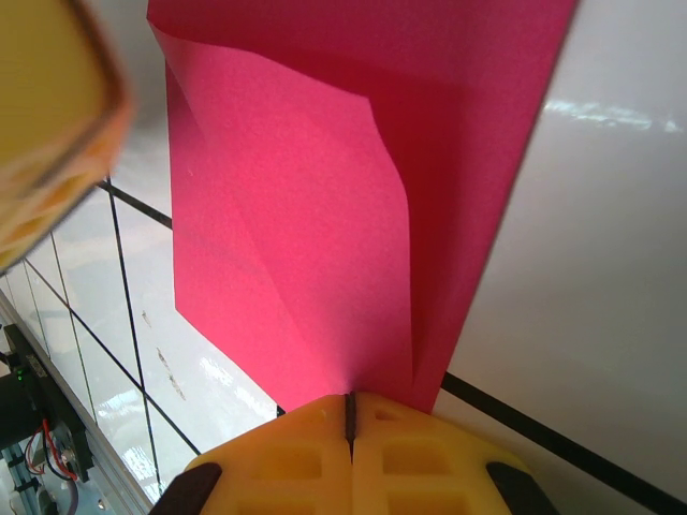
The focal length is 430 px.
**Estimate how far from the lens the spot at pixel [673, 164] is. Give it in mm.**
Around 46 mm

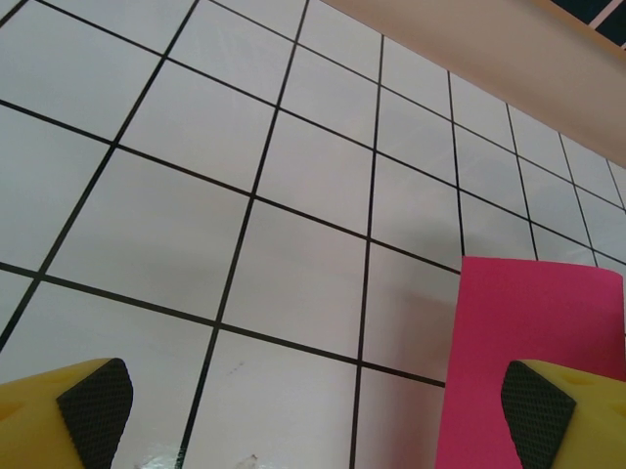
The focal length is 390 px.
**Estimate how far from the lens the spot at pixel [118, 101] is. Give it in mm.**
Around 276 mm

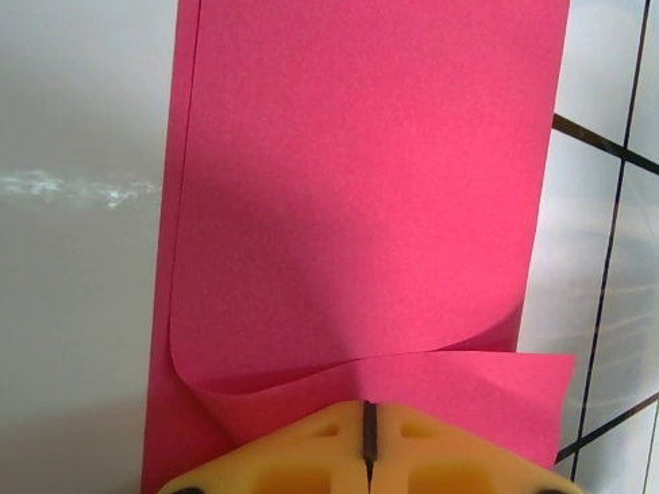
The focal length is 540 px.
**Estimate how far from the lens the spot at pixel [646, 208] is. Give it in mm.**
Around 193 mm

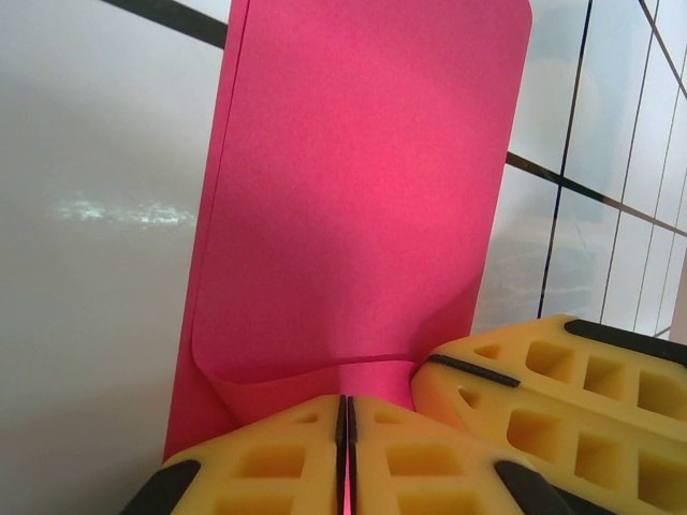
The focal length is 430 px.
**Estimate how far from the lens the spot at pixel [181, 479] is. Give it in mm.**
Around 61 mm

